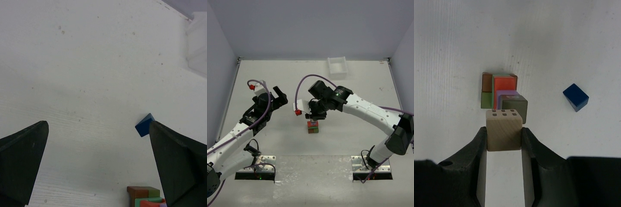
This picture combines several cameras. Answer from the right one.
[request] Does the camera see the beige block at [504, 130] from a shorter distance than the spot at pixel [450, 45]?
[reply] Yes.
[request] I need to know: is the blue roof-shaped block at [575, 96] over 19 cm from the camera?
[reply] Yes.
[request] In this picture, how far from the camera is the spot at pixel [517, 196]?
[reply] 40.0 cm.
